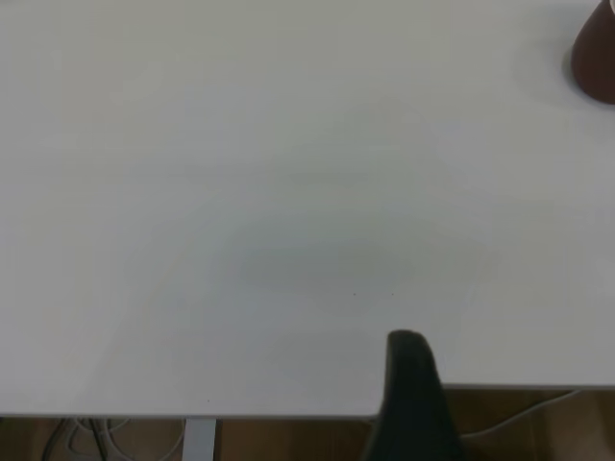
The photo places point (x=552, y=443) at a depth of 1.084 m.
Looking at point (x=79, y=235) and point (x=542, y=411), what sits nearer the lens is point (x=79, y=235).
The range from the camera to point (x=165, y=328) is 0.472 m.
